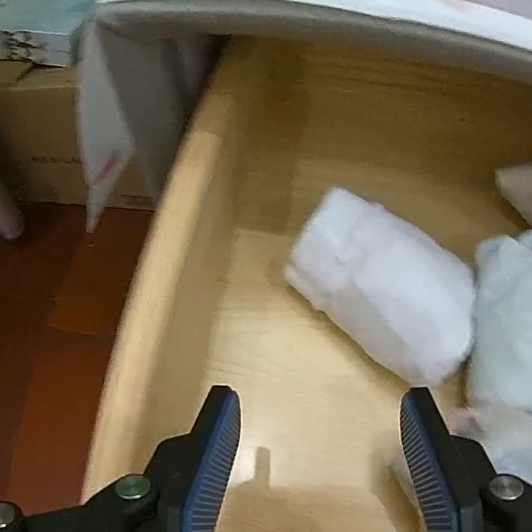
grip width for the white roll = 5.9 cm
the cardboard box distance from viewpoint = 46.6 cm
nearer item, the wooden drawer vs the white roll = the wooden drawer
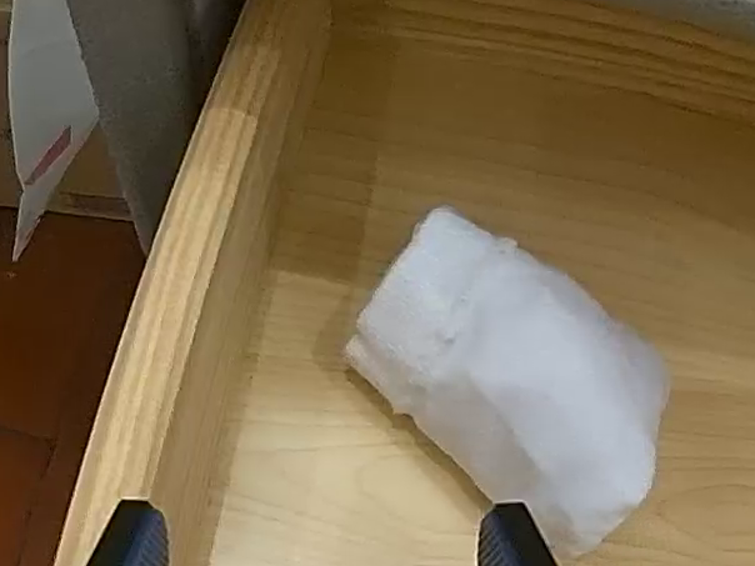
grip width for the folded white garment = 5.8 cm
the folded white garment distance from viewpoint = 19.0 cm
